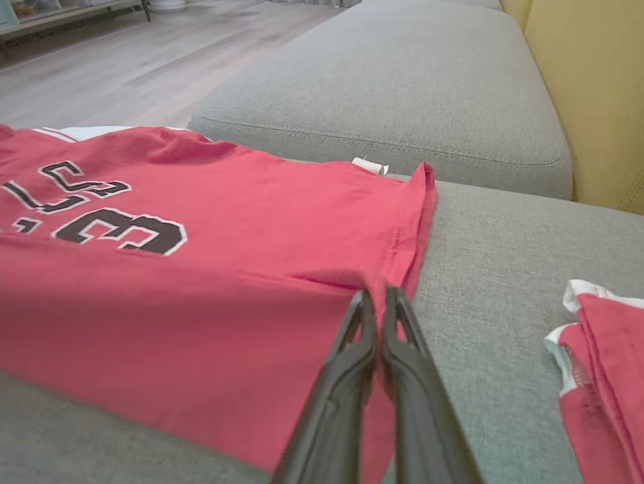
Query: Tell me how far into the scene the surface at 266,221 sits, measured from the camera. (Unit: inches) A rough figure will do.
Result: 10 inches
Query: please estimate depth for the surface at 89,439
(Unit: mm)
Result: 144 millimetres
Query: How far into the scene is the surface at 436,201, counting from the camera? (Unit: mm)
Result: 273 millimetres
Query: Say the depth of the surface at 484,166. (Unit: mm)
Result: 414 millimetres
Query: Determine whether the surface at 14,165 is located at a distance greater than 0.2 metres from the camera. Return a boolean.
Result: true
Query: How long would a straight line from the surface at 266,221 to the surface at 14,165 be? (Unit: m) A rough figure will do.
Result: 0.21 metres
